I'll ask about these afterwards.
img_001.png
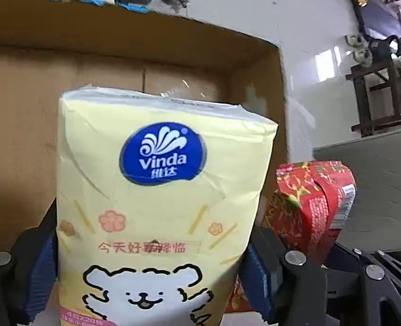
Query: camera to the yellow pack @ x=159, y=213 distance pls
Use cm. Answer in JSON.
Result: {"estimate_cm": 8.4}
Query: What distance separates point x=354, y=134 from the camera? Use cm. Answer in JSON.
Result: {"estimate_cm": 192.8}
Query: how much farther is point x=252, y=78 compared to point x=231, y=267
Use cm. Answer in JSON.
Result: {"estimate_cm": 26.2}
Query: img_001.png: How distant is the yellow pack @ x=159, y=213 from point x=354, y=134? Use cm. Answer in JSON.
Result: {"estimate_cm": 218.9}
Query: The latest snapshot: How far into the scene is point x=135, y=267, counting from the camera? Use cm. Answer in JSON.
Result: {"estimate_cm": 8.7}
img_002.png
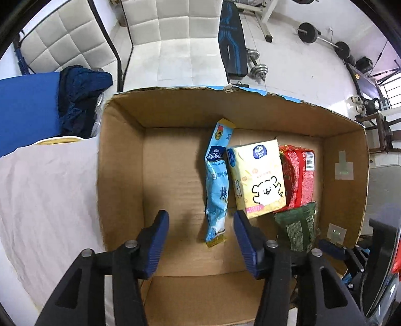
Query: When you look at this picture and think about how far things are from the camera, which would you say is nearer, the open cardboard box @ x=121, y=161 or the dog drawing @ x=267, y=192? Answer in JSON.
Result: {"estimate": "open cardboard box"}
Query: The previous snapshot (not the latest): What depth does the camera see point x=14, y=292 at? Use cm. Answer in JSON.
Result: {"estimate_cm": 6.1}
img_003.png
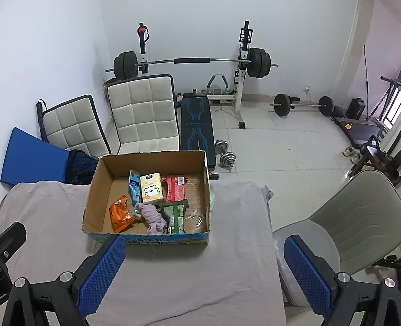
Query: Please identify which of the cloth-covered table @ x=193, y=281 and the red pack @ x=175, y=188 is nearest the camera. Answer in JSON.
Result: {"estimate": "cloth-covered table"}
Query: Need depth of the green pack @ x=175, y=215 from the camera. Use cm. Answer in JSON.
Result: {"estimate_cm": 51.4}
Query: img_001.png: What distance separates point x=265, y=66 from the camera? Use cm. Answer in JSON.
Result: {"estimate_cm": 33.4}
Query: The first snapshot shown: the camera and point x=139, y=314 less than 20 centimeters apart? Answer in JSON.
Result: {"estimate": true}
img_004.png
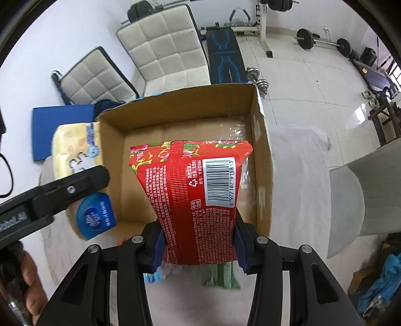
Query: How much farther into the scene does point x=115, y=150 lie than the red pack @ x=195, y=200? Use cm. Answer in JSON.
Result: {"estimate_cm": 27.8}
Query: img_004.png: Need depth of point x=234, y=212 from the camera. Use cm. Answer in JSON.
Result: {"estimate_cm": 9.0}
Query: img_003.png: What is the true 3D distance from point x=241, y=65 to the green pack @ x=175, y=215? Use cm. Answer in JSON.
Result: {"estimate_cm": 186.2}
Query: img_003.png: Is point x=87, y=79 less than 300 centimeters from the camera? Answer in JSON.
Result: {"estimate": true}
